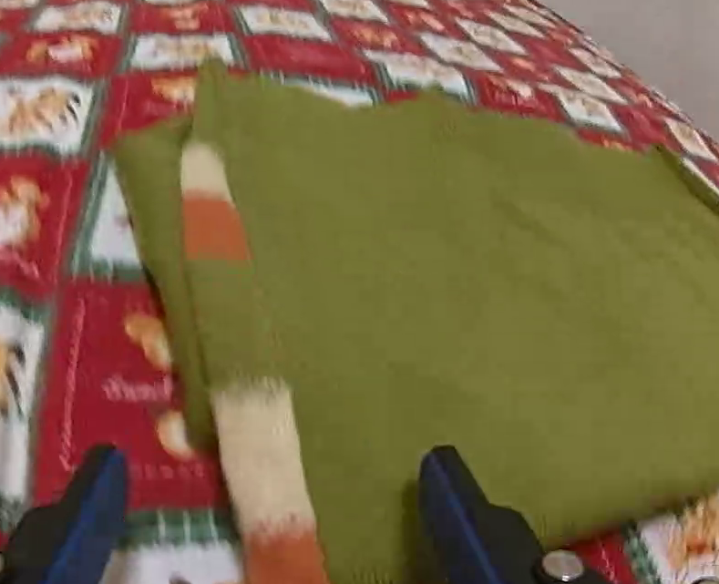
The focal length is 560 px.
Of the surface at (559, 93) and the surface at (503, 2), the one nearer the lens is the surface at (559, 93).
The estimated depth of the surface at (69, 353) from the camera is 17.2 cm.
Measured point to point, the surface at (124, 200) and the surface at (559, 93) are 43.7 cm apart.
